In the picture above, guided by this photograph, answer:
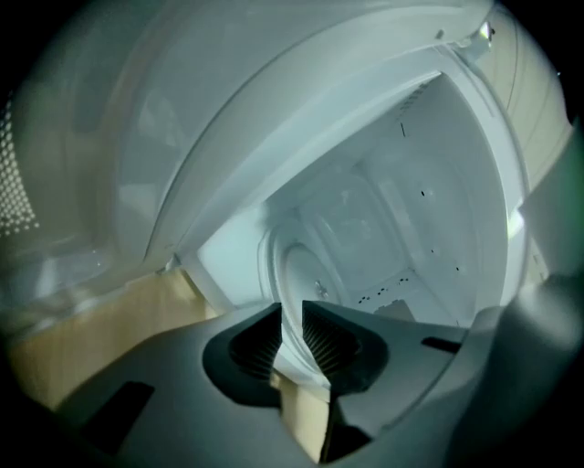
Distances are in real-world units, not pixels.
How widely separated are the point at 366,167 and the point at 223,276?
27.5cm

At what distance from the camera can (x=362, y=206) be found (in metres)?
0.274

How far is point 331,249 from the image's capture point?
0.320 m

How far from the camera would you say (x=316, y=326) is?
0.084 meters

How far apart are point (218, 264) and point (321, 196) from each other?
0.830ft

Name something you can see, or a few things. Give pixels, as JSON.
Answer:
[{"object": "plate", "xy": [310, 274]}]

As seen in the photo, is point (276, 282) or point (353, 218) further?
point (353, 218)

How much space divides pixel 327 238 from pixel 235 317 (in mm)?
273

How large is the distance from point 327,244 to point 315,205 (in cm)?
9.7

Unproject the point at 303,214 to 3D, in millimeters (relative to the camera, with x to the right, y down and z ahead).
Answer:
(29, -45, 311)

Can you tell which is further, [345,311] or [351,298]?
[351,298]

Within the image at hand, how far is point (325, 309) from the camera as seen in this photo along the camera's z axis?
0.081 m

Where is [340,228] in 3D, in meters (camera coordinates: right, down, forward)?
(0.114, -0.011, 0.302)

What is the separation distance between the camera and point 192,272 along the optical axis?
87 millimetres

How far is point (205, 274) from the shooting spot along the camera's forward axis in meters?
0.087

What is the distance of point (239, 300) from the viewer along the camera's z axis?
98 millimetres

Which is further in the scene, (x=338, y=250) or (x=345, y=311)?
(x=338, y=250)

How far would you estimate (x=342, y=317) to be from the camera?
70mm
